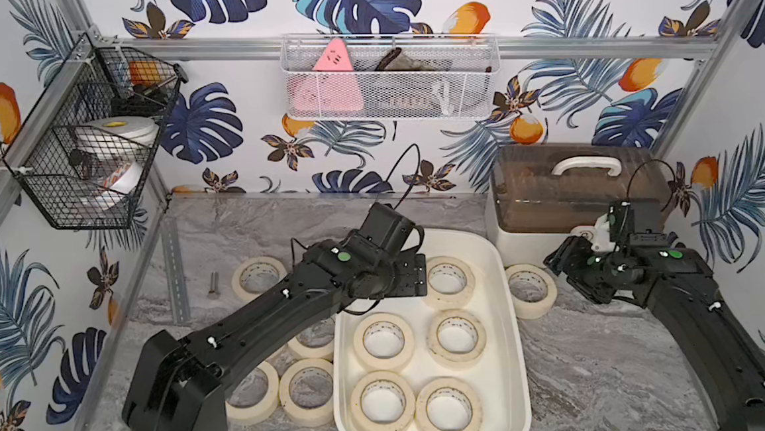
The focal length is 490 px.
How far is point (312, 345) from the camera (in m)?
0.965
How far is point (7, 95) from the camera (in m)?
0.755
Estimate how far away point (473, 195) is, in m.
1.266
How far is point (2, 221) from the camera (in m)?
0.688
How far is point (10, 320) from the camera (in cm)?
75.5
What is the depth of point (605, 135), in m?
1.125
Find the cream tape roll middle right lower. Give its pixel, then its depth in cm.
(456, 339), 97.5 cm
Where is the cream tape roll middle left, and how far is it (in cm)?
(383, 341), 97.3 cm
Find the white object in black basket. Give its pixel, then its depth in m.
(108, 166), 0.846 m
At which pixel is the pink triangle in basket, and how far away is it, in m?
(332, 87), 0.899 m
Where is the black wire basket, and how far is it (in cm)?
(83, 150), 82.5 cm
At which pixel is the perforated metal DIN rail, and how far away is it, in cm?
(170, 230), 117.7 cm
